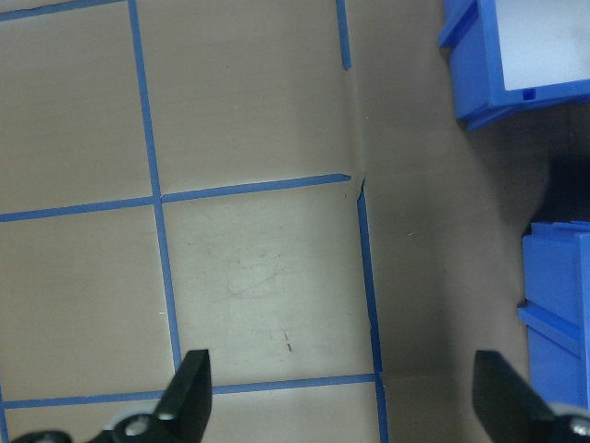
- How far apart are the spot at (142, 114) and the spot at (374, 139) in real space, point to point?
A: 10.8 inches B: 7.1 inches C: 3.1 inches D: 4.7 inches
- A
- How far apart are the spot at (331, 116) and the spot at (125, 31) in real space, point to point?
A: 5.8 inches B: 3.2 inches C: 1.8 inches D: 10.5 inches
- D
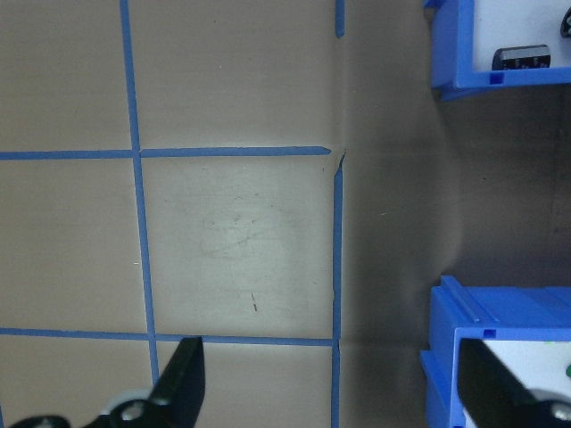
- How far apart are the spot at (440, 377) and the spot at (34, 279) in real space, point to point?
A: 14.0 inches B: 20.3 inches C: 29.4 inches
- B
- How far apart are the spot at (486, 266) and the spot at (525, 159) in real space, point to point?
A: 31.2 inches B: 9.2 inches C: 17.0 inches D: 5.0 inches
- D
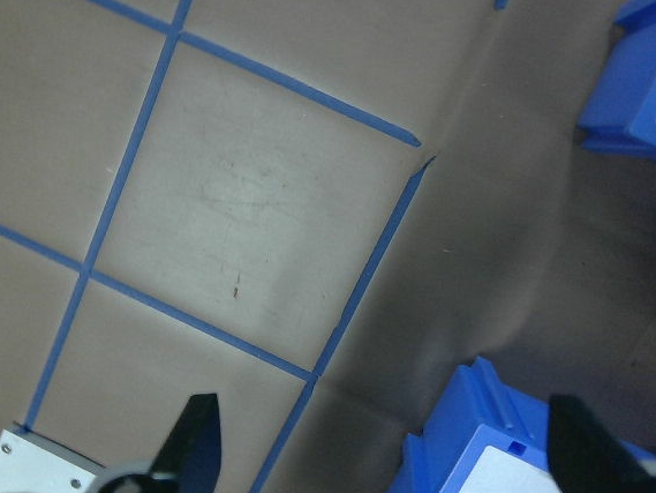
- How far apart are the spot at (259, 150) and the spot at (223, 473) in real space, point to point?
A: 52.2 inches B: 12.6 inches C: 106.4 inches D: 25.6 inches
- B
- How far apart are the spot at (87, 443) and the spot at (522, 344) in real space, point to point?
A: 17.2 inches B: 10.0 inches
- A
